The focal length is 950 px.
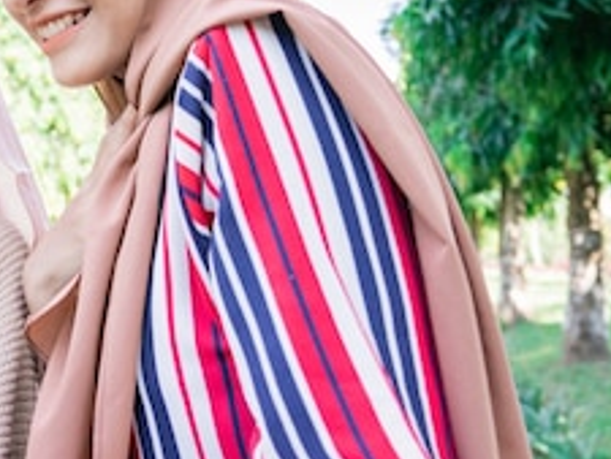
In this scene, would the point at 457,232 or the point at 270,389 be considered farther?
the point at 457,232

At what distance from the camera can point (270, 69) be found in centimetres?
97

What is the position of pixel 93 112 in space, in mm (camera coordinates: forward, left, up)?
(16365, 3710, 2056)

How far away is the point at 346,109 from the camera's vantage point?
0.99m

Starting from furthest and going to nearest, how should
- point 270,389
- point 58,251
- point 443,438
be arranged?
point 58,251 → point 443,438 → point 270,389

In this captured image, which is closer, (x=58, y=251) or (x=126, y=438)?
(x=126, y=438)

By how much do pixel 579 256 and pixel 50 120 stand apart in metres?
8.48

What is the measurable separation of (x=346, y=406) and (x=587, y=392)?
29.4 ft

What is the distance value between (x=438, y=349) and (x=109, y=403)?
344mm

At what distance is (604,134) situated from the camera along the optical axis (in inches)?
394

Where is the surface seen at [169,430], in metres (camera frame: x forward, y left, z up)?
(0.99, 0.14, -0.21)

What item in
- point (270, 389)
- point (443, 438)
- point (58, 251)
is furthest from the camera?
point (58, 251)

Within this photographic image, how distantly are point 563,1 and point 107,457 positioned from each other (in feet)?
17.6

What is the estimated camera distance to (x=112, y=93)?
4.65 ft

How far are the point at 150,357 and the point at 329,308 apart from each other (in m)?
0.25

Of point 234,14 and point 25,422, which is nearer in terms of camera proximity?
point 234,14

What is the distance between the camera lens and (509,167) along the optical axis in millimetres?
10015

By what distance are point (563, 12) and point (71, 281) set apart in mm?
5188

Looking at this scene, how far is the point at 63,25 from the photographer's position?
4.10ft

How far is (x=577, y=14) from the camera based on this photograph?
6222 mm

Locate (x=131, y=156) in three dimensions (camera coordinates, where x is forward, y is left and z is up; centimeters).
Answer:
(112, 21, 9)

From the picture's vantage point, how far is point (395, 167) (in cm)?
97

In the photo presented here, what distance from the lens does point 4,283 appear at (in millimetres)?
1410
